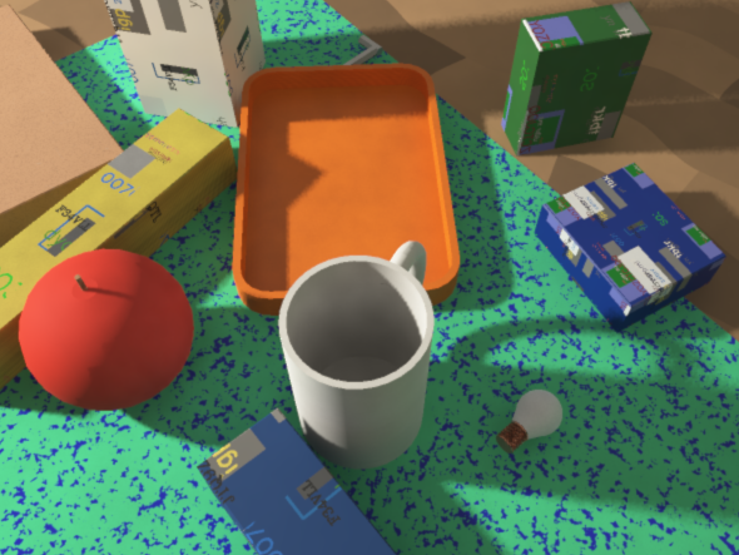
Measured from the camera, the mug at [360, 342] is 38.8 centimetres away.
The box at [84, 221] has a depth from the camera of 41.2 centimetres.
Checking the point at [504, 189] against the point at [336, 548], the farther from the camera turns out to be the point at [504, 189].
